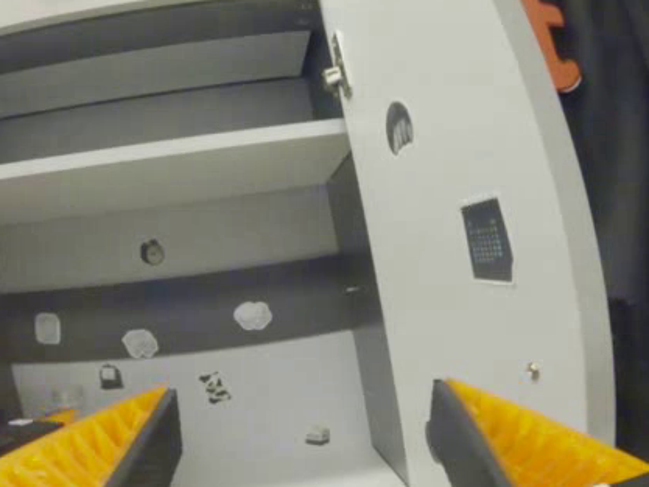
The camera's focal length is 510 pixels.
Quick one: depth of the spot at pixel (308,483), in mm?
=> 625 mm
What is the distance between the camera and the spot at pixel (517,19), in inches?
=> 7 in
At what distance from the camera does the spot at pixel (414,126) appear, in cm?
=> 29 cm
